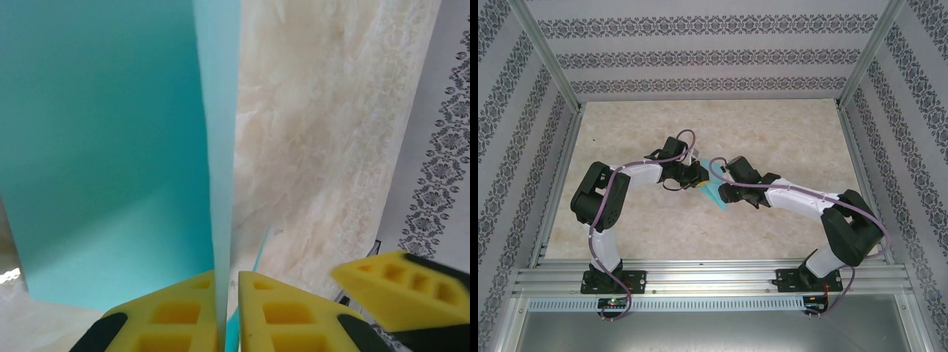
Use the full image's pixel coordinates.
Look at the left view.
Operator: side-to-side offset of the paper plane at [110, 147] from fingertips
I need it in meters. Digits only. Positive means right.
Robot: -0.041
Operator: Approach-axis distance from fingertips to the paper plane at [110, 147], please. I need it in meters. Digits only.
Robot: 0.022
